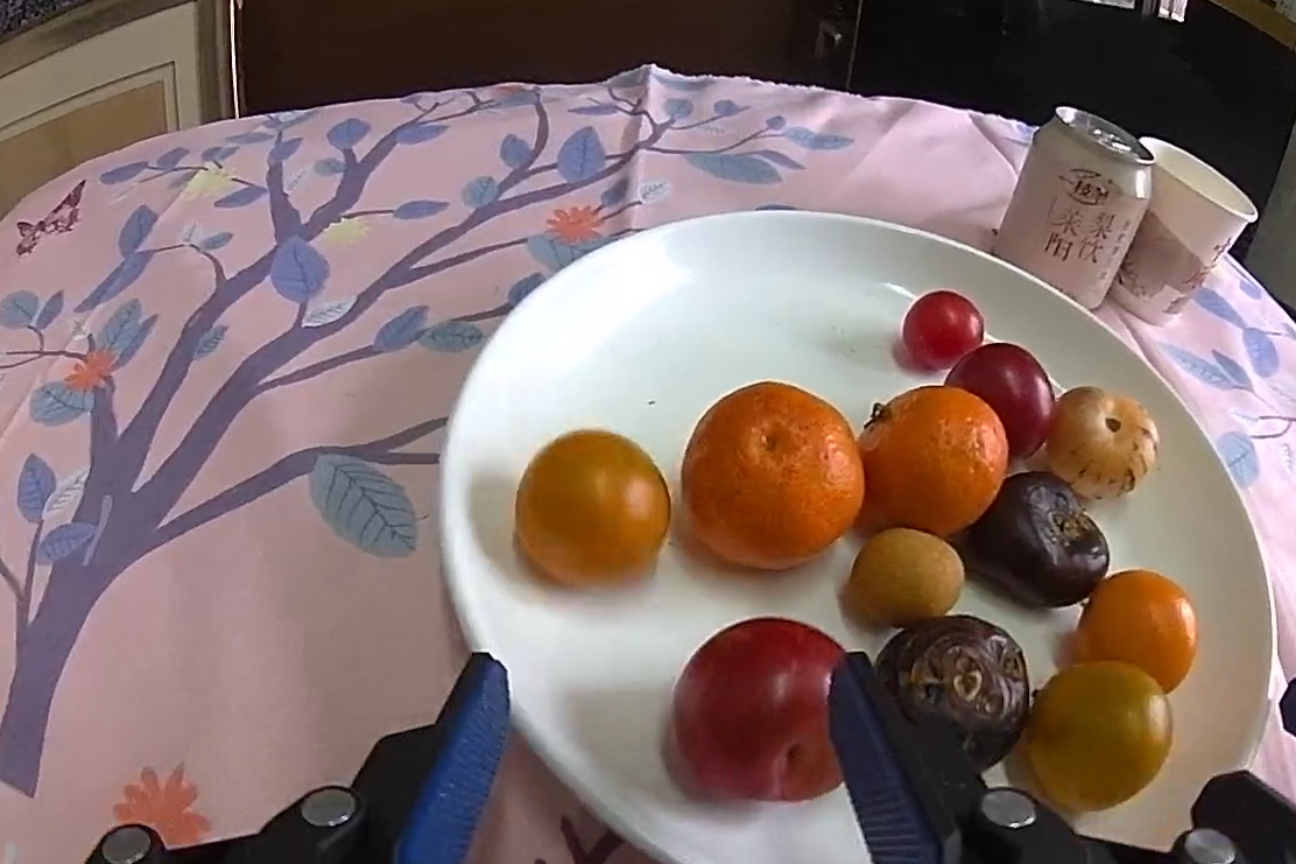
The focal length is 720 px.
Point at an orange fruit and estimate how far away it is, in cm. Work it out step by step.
Location: (770, 464)
Edges: (761, 568), (784, 383)
Span in pixels = √((784 − 761)² + (568 − 383)²) = 186 px
True span ≈ 4.6 cm
Distance = focal length × true span / span in pixels = 720 × 4.6 / 186 = 17.8 cm
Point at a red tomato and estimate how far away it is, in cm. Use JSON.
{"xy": [751, 732], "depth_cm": 12.9}
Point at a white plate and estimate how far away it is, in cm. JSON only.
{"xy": [674, 316], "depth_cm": 24.6}
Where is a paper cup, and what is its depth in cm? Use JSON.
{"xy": [1198, 211], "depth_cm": 25.4}
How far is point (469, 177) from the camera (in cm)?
32.7
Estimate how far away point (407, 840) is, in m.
0.07
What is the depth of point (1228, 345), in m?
0.30
